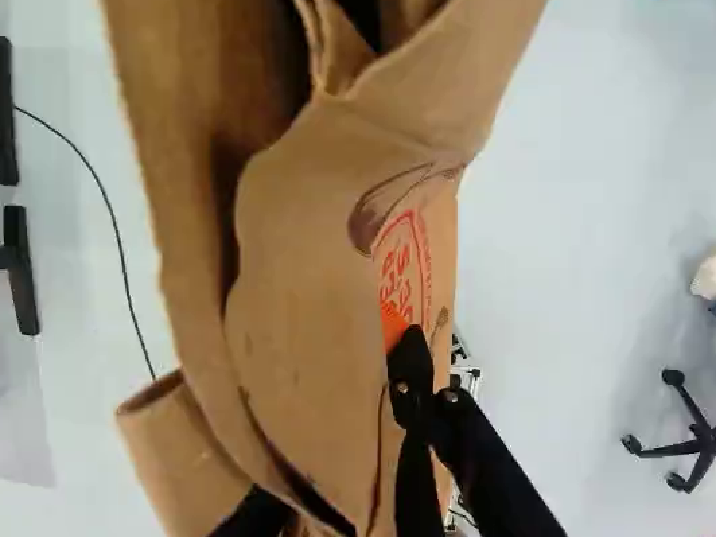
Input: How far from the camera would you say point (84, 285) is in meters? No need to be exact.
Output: The camera's distance to point (84, 285) comes out to 1.5 m.
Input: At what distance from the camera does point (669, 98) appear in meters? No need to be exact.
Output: The camera's distance to point (669, 98) comes out to 1.1 m.
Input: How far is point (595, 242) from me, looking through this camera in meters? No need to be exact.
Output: The z-distance from the camera to point (595, 242) is 1.3 m.
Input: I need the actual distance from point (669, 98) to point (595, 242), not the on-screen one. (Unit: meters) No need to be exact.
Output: The distance of point (669, 98) from point (595, 242) is about 0.6 m.
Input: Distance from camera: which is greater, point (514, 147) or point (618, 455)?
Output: Of point (514, 147) and point (618, 455), the one with the larger depth is point (618, 455).
